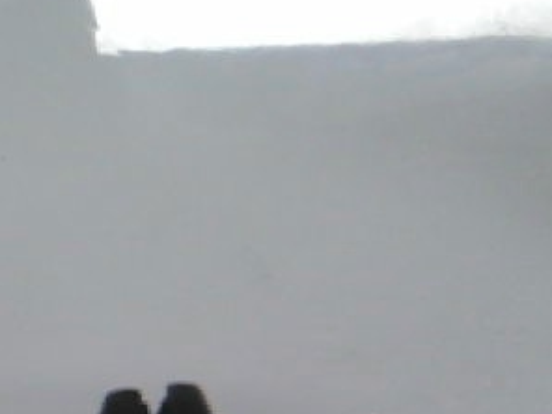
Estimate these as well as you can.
What is the true 3D distance from point column 114, row 297 to point column 532, row 94?
A) 35.3 in B) 5.5 in C) 10.3 in D) 19.0 in
B) 5.5 in
Compute the depth of point column 228, row 183 in camera coordinates.
A) 21.8 in B) 11.1 in C) 42.7 in D) 83.7 in
B) 11.1 in
If you measured straight from point column 349, row 53 to point column 278, row 364 with a ruler, what would you get?
A) 5.9 in B) 13.2 in C) 4.0 in D) 8.8 in
C) 4.0 in
I want to know how far point column 278, row 364 is from the camera.
A) 10.5 in B) 19.1 in
A) 10.5 in
Tell me the distance from the viewpoint to point column 114, row 297.
A) 10.7 in B) 7.3 in
A) 10.7 in
What depth would a depth sensor at the camera report for point column 349, row 53?
A) 7.6 in B) 11.6 in C) 5.0 in
B) 11.6 in
Is point column 532, row 94 out past 7 in from the camera?
A) Yes B) No
A) Yes
How far off is point column 288, row 235 from whoever took this picture?
A) 7.7 in B) 15.6 in C) 11.0 in D) 5.4 in
C) 11.0 in
